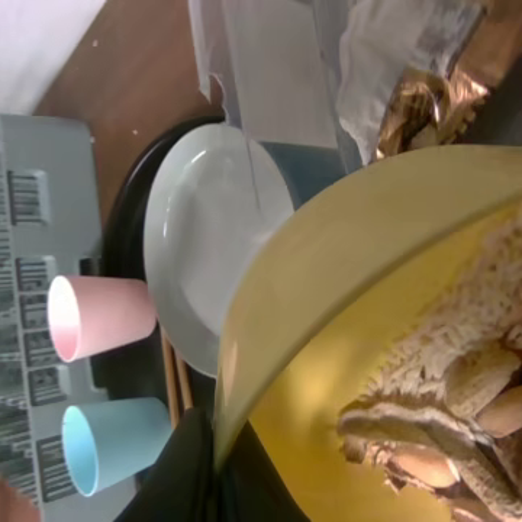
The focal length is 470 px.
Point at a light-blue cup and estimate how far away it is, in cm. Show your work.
Location: (119, 429)
Edge pixels: (111, 401), (123, 479)
Apparent span = sqrt((123 - 111)**2 + (479 - 401)**2) = 79 px
Actual span ~ 6.5 cm
Depth = focal length * actual span / apparent span = 470 * 6.5 / 79 = 38.7 cm
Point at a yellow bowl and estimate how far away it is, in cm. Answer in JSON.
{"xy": [373, 247], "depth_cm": 7.2}
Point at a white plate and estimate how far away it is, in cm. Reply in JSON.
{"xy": [209, 225], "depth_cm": 38.1}
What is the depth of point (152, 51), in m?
0.448
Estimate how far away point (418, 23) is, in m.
0.210
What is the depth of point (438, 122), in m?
0.209
